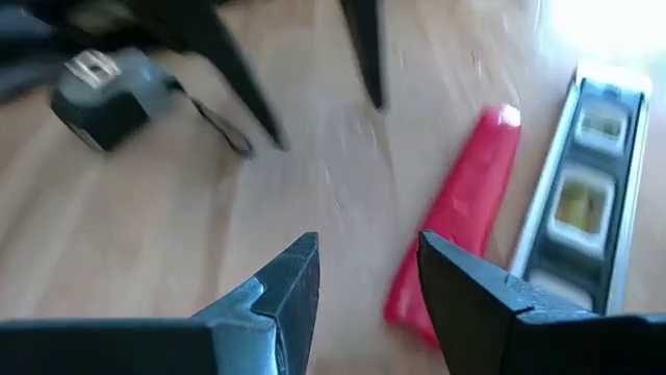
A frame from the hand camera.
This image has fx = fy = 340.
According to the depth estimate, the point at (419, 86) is 22.7 cm from the camera.
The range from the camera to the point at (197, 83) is 24.2 cm.
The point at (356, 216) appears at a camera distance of 17.3 cm.
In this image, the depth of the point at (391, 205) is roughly 17.5 cm.
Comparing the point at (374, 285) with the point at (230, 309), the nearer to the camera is the point at (230, 309).
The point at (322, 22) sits 28.1 cm from the camera.
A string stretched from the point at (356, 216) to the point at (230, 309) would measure 11.6 cm.
